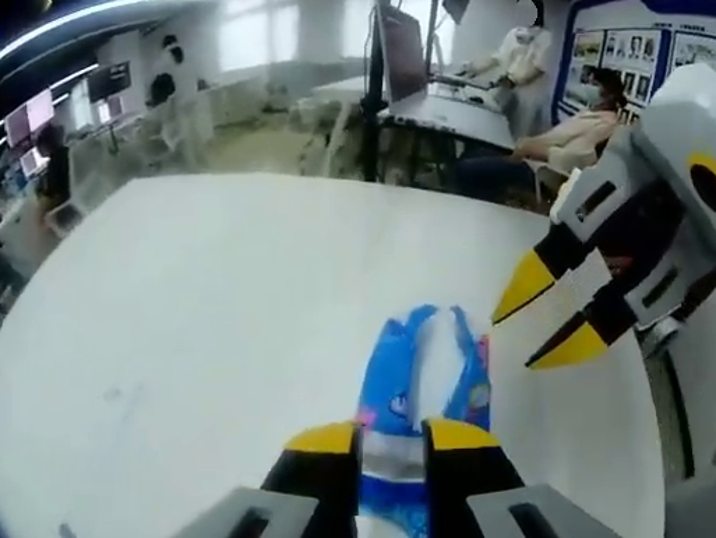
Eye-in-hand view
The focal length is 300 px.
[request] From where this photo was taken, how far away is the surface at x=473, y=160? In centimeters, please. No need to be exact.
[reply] The distance between the lens and the surface at x=473, y=160 is 127 centimeters.
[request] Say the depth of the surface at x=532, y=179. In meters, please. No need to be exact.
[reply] The range from the camera to the surface at x=532, y=179 is 1.16 meters.
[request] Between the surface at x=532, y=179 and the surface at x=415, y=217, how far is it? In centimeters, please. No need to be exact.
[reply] Measured in 3D, the distance from the surface at x=415, y=217 to the surface at x=532, y=179 is 107 centimeters.
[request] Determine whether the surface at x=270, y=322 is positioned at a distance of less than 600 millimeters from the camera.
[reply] yep
